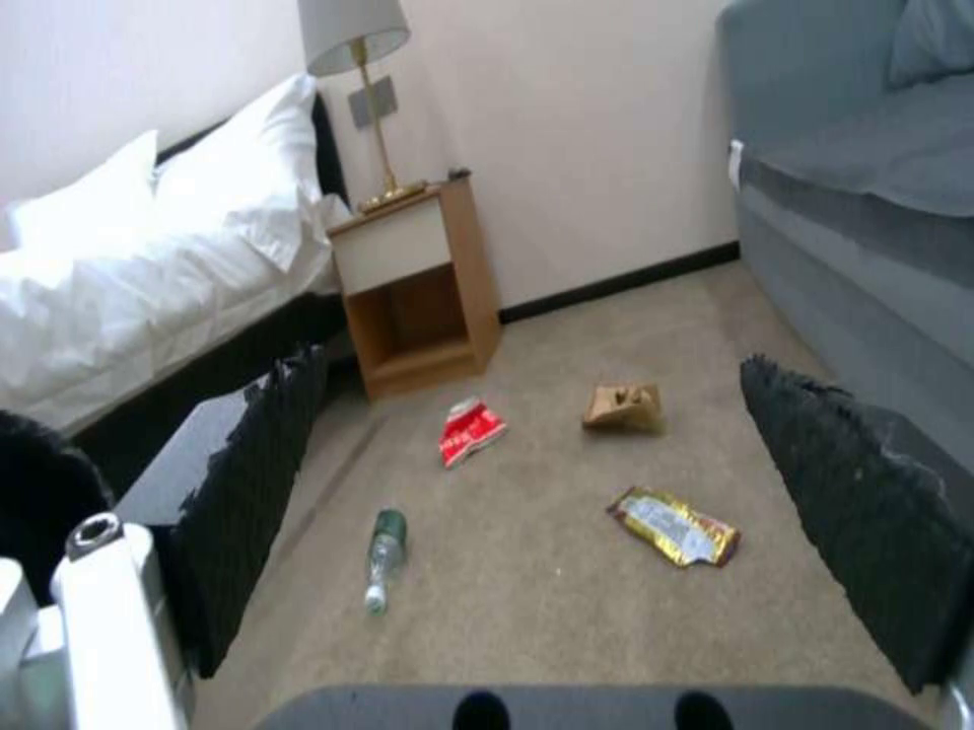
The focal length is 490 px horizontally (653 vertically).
I'm curious how long the red-and-white packet is. Round it. Answer: roughly 6 inches
Which is further off, the tan paper bag or the red-and-white packet? Answer: the red-and-white packet
The yellow-black wrapper — real length? Round it. Answer: roughly 8 inches
how far away is the yellow-black wrapper from the camera in this shot
Round it. Answer: roughly 27 inches
What's the length of the vector from the red-and-white packet to the tan paper bag? Round it. Answer: roughly 14 inches
If I'm looking through this camera, how far away is the green label? Round it. Answer: roughly 34 inches
